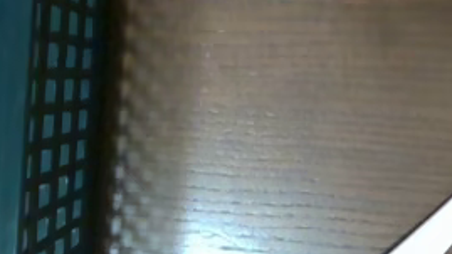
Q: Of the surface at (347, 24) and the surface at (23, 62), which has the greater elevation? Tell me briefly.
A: The surface at (23, 62) is higher.
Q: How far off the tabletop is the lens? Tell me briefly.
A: It's 0.234 metres up.
